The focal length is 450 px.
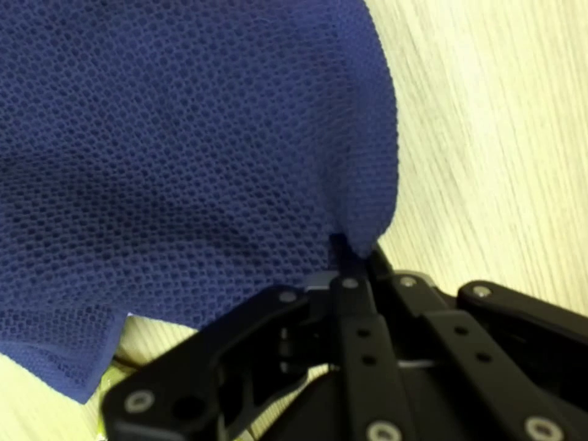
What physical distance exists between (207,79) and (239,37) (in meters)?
0.024

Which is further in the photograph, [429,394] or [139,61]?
[139,61]

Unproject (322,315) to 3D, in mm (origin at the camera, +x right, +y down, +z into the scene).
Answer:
(8, 26, 123)

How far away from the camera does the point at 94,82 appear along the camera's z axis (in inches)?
8.44

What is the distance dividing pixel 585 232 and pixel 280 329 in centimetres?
23.3

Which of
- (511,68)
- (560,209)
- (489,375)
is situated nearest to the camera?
(489,375)

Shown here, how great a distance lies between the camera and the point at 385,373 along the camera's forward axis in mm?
84

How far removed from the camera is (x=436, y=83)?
0.247 meters

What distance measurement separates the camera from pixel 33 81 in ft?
0.711

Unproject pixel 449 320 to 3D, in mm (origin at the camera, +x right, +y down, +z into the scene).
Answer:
(35, 22, 102)

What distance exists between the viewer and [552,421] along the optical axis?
0.242 ft

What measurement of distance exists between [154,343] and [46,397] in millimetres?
98

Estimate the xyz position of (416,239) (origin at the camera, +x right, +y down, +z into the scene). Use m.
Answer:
(0.074, 0.011, 0.273)

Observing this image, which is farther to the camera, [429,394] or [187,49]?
[187,49]

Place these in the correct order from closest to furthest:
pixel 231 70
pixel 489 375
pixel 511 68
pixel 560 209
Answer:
pixel 489 375 < pixel 231 70 < pixel 511 68 < pixel 560 209

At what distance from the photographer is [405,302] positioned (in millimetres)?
117

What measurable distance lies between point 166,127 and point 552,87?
20.4 centimetres

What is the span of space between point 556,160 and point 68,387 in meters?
0.313

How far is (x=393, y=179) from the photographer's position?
15.7 cm

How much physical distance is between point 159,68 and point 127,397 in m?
0.165

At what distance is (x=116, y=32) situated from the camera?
0.686 ft

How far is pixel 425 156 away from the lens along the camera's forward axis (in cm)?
25.9

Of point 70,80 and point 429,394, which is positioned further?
point 70,80
